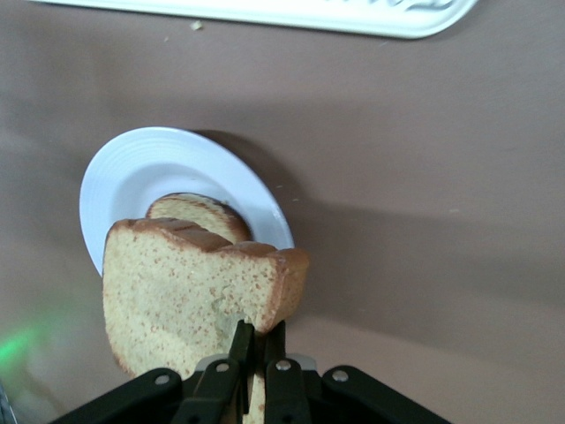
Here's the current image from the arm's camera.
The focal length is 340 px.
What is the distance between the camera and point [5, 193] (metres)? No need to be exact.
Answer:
About 0.40 m.
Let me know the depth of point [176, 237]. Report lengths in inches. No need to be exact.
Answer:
Its depth is about 7 in.
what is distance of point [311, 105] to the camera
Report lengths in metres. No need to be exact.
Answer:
0.25 m or so.
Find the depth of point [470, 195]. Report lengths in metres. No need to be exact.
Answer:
About 0.24 m from the camera.
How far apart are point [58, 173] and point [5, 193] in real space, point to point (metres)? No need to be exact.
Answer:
Roughly 0.10 m.
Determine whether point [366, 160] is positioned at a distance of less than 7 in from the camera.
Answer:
Nope
